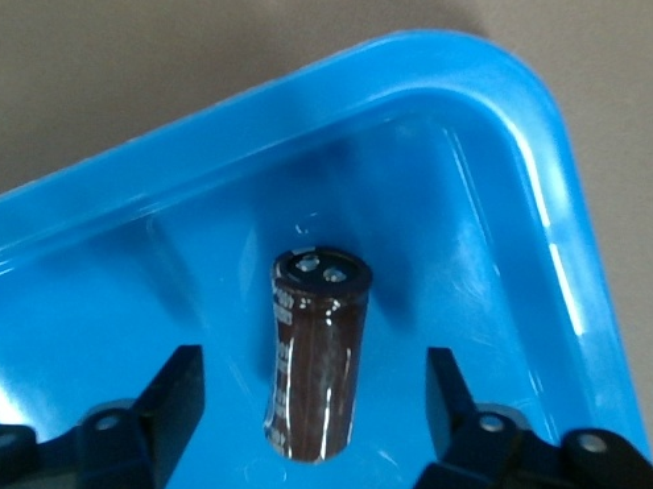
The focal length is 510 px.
The real-world width of the capacitor is close to 24 millimetres.
At its longest, the capacitor measures roughly 67 millimetres.
